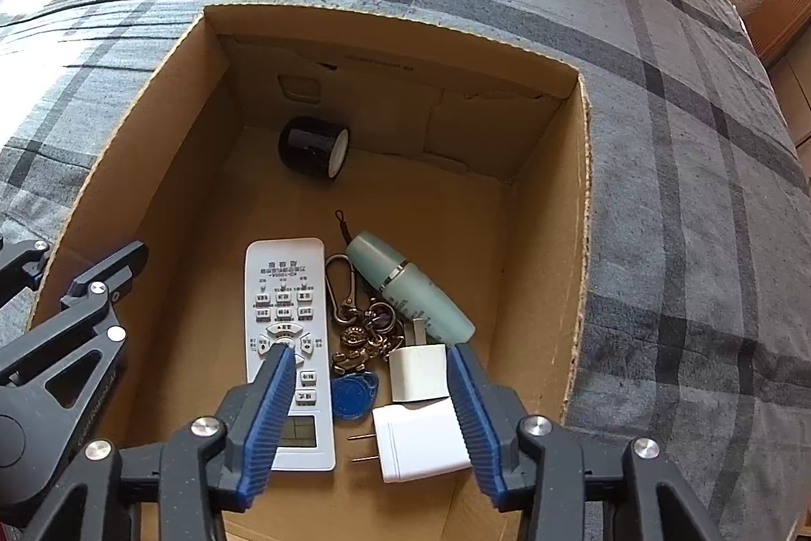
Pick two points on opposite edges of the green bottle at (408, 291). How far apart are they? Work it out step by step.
Actual span ≈ 2.5 cm
Edges: (394, 306), (425, 274)
Span in pixels = √((425 − 394)² + (306 − 274)²) = 45 px
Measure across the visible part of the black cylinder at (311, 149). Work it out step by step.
Actual span ≈ 3.9 cm
Edges: (305, 175), (320, 117)
Span in pixels = √((320 − 305)² + (175 − 117)²) = 60 px
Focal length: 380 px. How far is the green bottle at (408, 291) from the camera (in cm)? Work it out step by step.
Distance from the camera = focal length × actual span ÷ span in pixels = 380 × 2.5 ÷ 45 = 21.1 cm
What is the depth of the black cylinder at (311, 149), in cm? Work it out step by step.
Distance from the camera = focal length × actual span ÷ span in pixels = 380 × 3.9 ÷ 60 = 24.7 cm
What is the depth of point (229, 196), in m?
0.254
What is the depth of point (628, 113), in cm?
29.1
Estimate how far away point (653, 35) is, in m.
0.342
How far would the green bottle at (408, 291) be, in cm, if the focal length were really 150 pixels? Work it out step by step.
Distance from the camera = focal length × actual span ÷ span in pixels = 150 × 2.5 ÷ 45 = 8.3 cm
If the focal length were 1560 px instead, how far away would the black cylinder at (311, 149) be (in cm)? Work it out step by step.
Distance from the camera = focal length × actual span ÷ span in pixels = 1560 × 3.9 ÷ 60 = 101.4 cm
